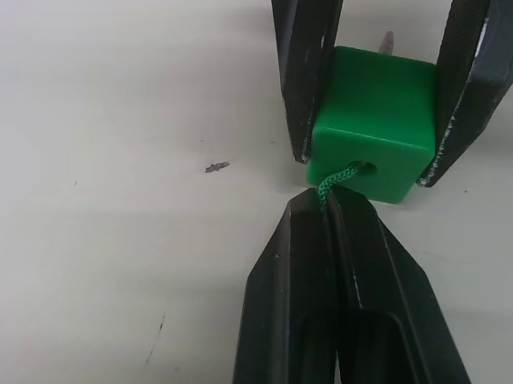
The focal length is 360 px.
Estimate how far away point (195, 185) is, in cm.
10.8
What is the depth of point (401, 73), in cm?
8.7
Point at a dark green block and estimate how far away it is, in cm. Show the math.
Pixel: (375, 125)
Endpoints: (317, 114), (434, 138)
Size in the image = √((434 − 317)² + (138 − 114)²) = 119 px
Real size ≈ 2.6 cm
Depth = focal length × real size / size in the image = 360 × 2.6 / 119 = 7.9 cm
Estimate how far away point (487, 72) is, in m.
0.069
